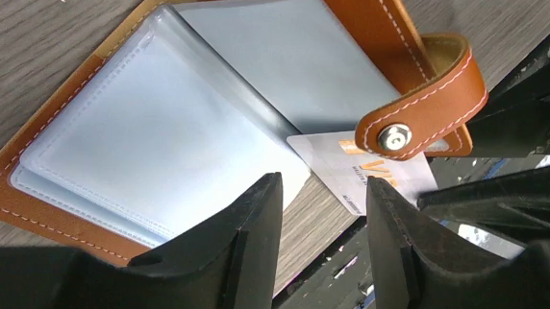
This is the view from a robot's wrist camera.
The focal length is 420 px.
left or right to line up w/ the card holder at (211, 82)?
Left

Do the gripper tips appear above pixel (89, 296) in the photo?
Yes

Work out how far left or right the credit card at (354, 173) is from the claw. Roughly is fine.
Right 14 mm

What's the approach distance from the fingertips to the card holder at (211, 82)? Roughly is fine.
About 20 mm

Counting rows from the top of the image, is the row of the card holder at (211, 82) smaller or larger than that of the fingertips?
Smaller

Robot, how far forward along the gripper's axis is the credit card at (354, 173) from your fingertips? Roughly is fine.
About 22 mm

